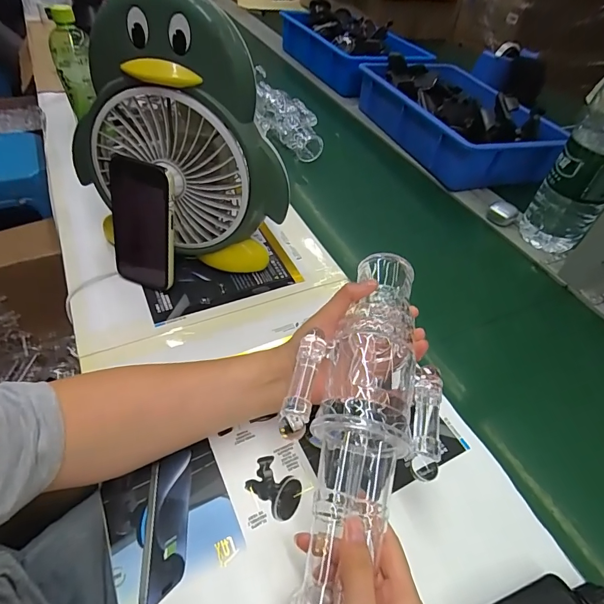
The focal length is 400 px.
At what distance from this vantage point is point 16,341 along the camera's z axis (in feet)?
2.41

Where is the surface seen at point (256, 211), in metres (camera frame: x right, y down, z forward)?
(-0.055, -0.108, 0.480)

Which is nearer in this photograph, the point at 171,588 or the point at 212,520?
the point at 171,588

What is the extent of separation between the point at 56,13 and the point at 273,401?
663 millimetres

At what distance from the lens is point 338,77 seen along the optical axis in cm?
100.1

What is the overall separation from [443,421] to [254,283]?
0.28 m

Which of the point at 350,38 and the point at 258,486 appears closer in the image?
the point at 258,486

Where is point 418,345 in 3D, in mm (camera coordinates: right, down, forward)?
(104, 38, 355)

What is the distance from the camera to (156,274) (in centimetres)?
58.5

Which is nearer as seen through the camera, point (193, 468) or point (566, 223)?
point (193, 468)

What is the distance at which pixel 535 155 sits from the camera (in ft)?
2.29

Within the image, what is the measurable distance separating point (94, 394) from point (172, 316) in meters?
0.16

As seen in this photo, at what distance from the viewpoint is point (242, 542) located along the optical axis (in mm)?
324

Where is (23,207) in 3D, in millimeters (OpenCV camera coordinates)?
(-763, -260, 1096)

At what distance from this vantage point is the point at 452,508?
1.187 feet

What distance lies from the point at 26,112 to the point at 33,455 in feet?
6.04

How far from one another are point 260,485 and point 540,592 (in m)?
0.23

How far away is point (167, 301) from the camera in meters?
0.49

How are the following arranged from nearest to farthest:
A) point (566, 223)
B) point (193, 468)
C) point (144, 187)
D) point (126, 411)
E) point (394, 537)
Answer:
1. point (394, 537)
2. point (126, 411)
3. point (193, 468)
4. point (144, 187)
5. point (566, 223)

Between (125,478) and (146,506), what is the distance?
3.2 centimetres

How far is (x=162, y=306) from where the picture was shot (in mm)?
483

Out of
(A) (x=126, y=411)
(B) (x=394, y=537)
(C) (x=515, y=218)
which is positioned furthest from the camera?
(C) (x=515, y=218)

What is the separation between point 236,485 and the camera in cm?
35.3
